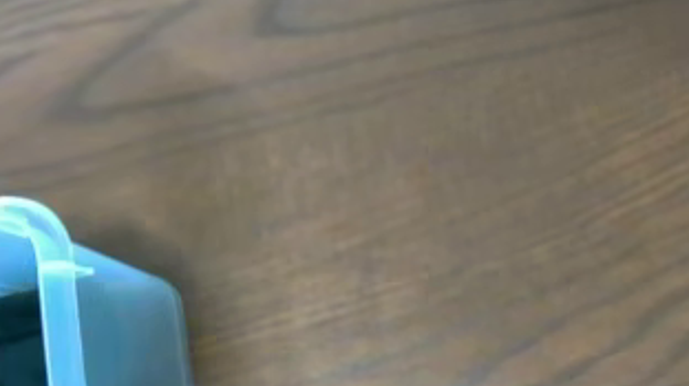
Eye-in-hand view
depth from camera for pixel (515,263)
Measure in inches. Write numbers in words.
Fifteen inches
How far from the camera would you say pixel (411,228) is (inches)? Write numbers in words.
Fifteen inches
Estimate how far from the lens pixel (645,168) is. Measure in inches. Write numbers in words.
Fourteen inches
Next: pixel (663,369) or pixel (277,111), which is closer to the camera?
Pixel (663,369)
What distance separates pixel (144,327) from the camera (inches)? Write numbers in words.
Fourteen inches
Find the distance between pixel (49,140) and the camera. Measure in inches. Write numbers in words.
Eighteen inches
